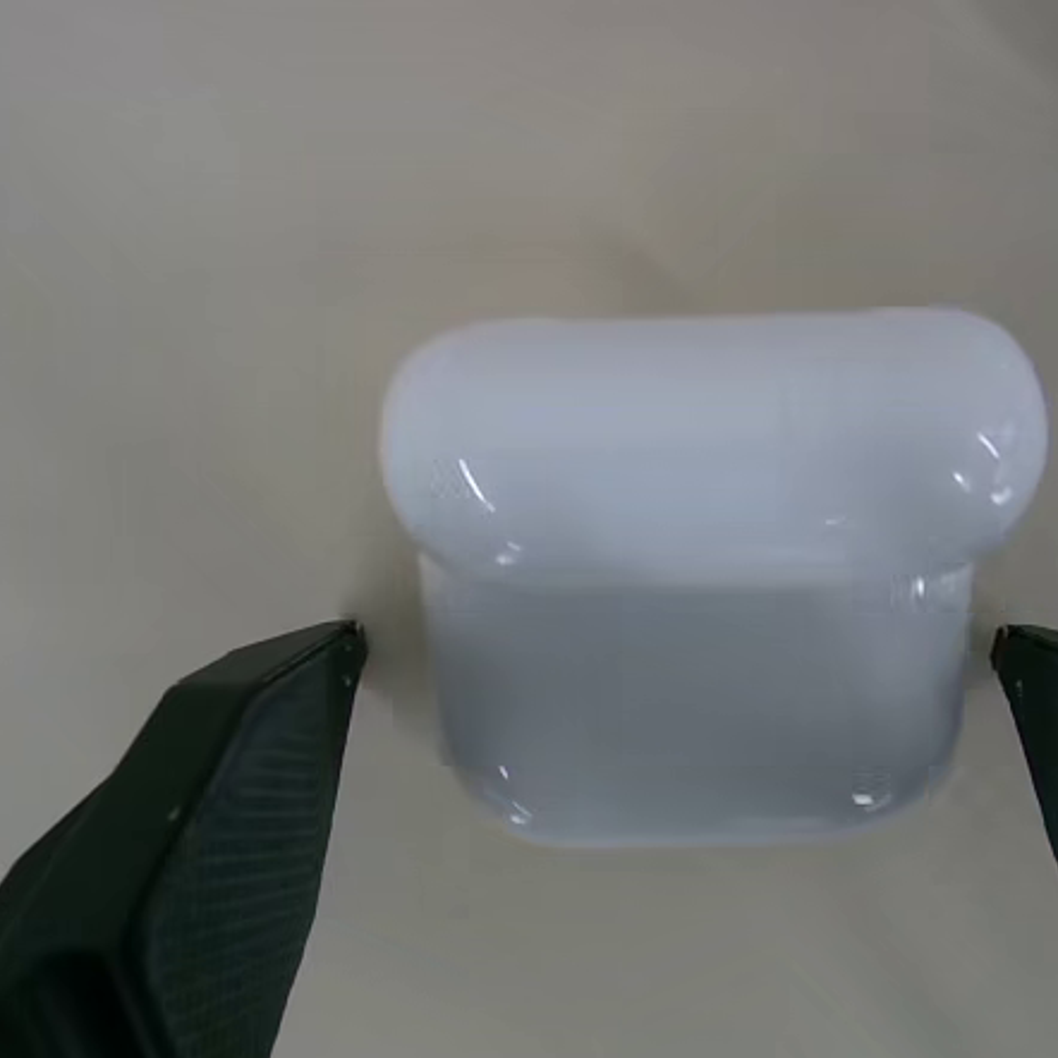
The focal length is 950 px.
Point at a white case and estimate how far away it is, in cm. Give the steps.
Location: (707, 578)
Edges: (423, 586), (973, 571)
Size in pixels = √((973 - 423)² + (586 - 571)²) = 550 px
Real size ≈ 4.8 cm
Distance = focal length × real size / size in pixels = 950 × 4.8 / 550 = 8.3 cm
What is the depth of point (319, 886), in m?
0.09
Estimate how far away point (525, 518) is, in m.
0.07
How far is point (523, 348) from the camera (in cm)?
7.1
